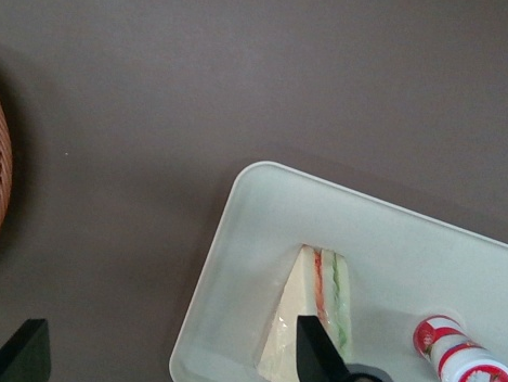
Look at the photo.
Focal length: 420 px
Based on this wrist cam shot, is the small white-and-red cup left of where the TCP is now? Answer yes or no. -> No.
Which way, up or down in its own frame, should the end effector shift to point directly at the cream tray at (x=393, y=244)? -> down
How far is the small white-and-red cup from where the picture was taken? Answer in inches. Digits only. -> 13.9
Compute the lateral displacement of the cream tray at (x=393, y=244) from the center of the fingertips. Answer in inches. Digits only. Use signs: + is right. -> +8.2
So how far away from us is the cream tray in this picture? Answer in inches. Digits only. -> 16.6
